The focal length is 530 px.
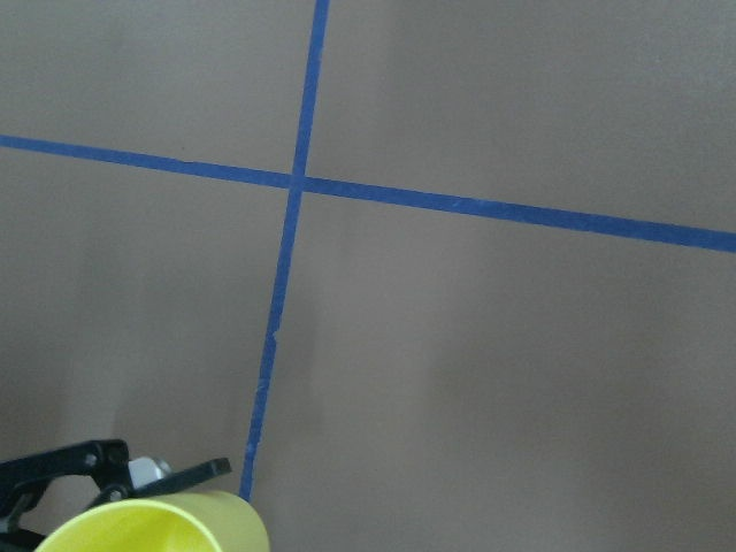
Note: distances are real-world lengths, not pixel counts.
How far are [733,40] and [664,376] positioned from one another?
0.177 m

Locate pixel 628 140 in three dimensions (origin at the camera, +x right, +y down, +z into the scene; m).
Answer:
(0.141, -0.072, 0.287)

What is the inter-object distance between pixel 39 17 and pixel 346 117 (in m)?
0.308

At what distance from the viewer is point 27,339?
45.2cm

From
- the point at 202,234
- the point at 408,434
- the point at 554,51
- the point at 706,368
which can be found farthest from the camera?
the point at 202,234

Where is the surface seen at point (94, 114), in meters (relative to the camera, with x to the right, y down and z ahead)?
(-0.219, -0.128, 0.425)

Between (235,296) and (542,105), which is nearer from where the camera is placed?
(542,105)

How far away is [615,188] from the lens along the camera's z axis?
290mm

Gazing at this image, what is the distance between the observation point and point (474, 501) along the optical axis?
0.315 m

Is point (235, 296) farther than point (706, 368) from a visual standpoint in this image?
Yes

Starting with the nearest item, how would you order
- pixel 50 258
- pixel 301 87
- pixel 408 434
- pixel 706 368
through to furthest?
pixel 706 368
pixel 408 434
pixel 301 87
pixel 50 258

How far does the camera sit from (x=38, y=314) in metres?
0.447

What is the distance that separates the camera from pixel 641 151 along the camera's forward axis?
0.935ft

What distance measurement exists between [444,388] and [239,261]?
0.545 ft

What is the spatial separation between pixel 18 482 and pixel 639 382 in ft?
1.050

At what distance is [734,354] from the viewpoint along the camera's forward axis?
26.9 centimetres

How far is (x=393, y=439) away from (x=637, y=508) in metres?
0.140

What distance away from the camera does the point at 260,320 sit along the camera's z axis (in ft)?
1.209

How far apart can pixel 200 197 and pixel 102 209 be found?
95 millimetres

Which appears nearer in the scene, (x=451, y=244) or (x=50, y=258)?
(x=451, y=244)

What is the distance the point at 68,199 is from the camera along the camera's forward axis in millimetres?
435

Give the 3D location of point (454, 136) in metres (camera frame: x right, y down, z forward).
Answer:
(0.052, -0.083, 0.321)

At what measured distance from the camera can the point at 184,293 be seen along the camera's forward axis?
0.392 m
